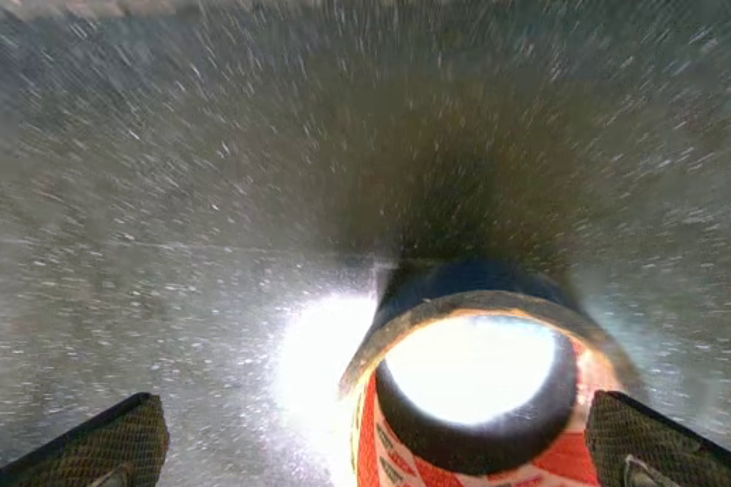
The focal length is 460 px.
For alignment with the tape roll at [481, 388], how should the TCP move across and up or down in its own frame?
3.8 centimetres to the right, then 5.2 centimetres down

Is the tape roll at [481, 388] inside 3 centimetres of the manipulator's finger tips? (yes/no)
No

